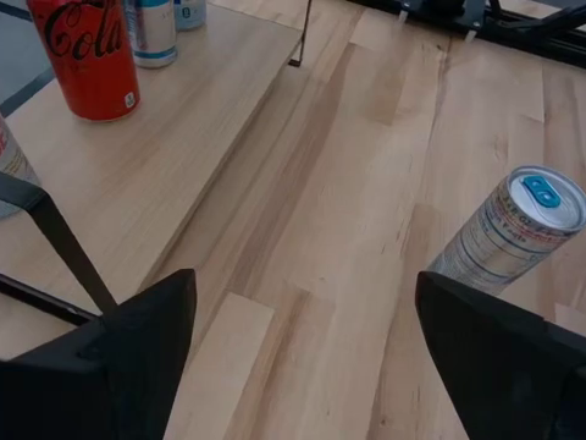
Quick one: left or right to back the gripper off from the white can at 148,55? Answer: Right
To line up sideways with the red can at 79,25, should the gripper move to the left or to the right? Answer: Left
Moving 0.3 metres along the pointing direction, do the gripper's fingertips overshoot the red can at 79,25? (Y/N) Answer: Y
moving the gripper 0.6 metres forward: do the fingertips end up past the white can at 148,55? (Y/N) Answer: Y
